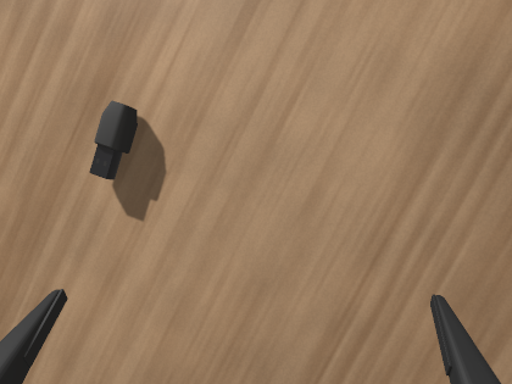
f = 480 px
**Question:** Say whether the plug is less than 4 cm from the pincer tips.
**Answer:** no

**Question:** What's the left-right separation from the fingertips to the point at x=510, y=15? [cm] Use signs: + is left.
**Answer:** -8.4

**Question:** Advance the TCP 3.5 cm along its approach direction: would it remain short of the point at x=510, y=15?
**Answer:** yes

